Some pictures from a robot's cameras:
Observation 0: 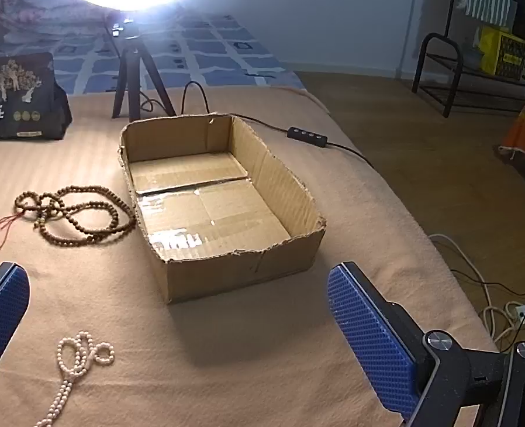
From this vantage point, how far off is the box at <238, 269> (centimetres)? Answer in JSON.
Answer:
{"estimate_cm": 32.0}
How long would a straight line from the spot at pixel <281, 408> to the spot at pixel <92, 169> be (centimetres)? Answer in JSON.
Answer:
{"estimate_cm": 39.3}
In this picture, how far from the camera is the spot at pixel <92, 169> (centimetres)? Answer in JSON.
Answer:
{"estimate_cm": 46.3}
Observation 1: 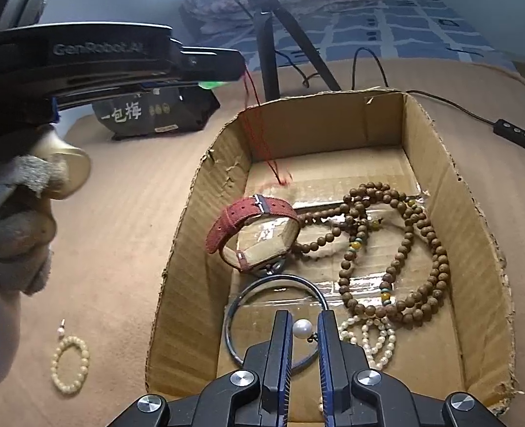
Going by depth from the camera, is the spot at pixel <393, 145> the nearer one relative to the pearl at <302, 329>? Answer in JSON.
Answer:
{"estimate": false}
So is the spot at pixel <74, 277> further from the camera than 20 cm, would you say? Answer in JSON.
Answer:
{"estimate": true}
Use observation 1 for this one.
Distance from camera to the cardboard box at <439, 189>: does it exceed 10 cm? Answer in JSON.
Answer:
{"estimate": true}
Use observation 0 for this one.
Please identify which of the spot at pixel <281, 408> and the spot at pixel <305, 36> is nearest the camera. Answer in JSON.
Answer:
{"estimate": "spot at pixel <281, 408>"}
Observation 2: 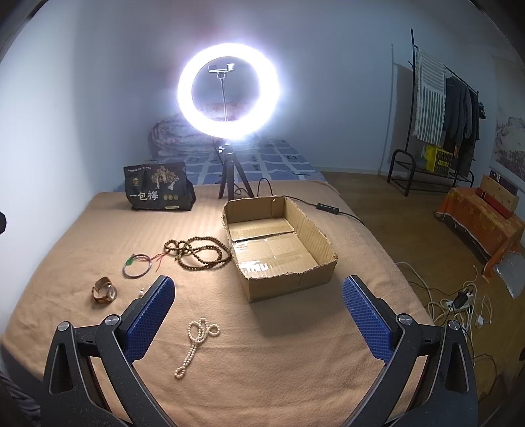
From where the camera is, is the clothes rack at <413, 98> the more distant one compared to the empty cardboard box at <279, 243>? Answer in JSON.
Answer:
{"estimate": true}
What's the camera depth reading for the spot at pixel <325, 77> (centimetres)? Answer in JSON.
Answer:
{"estimate_cm": 141.5}
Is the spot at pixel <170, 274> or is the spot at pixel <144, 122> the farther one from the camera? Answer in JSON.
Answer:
{"estimate": "spot at pixel <144, 122>"}
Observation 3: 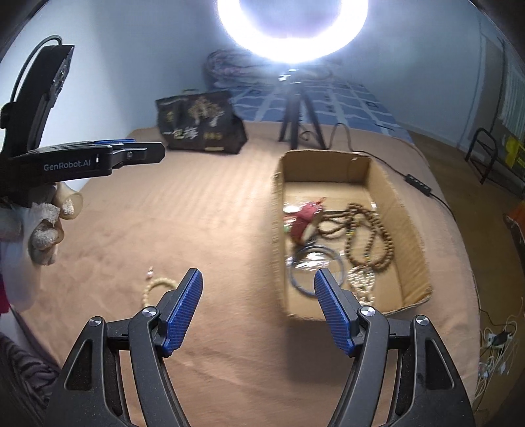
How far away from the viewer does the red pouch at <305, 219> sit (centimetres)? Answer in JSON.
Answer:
{"estimate_cm": 23.0}
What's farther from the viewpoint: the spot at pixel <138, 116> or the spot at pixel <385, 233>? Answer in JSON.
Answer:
{"estimate": "spot at pixel <138, 116>"}
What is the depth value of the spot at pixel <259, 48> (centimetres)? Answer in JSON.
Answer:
{"estimate_cm": 27.3}
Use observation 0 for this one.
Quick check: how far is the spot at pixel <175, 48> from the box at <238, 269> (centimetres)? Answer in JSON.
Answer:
{"estimate_cm": 91.1}
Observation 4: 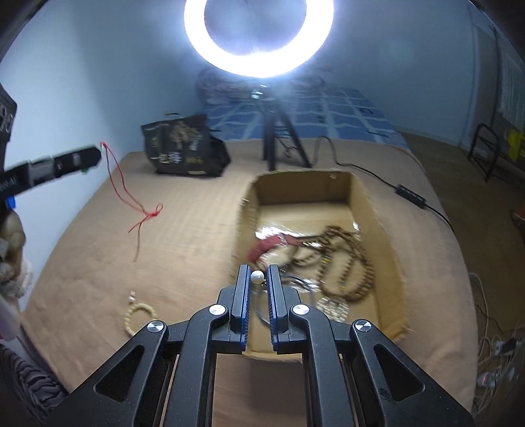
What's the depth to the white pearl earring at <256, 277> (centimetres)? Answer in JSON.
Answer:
{"estimate_cm": 12.0}
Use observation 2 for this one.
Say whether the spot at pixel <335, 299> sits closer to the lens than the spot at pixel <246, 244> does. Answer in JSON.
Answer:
{"estimate": true}
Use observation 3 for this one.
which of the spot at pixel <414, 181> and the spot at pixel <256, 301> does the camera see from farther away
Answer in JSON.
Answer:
{"estimate": "spot at pixel <414, 181>"}
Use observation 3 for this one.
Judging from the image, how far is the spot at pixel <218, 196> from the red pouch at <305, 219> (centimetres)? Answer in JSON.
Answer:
{"estimate_cm": 17.9}
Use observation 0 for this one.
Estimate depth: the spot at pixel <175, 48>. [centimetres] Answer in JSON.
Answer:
{"estimate_cm": 100.1}
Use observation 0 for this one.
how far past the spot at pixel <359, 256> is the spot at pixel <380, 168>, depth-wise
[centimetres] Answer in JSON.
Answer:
{"estimate_cm": 82.8}
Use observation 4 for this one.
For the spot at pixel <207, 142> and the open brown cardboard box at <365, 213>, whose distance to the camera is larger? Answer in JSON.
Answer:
{"estimate": "spot at pixel <207, 142>"}
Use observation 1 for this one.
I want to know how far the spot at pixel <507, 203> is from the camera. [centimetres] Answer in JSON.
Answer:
{"estimate_cm": 19.5}
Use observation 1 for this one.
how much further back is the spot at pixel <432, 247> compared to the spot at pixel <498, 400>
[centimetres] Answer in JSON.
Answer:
{"estimate_cm": 10.7}
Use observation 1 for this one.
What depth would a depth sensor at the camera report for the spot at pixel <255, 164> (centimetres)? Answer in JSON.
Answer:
{"estimate_cm": 30.9}
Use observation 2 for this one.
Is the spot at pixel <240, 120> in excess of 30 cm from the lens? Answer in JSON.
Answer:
{"estimate": true}
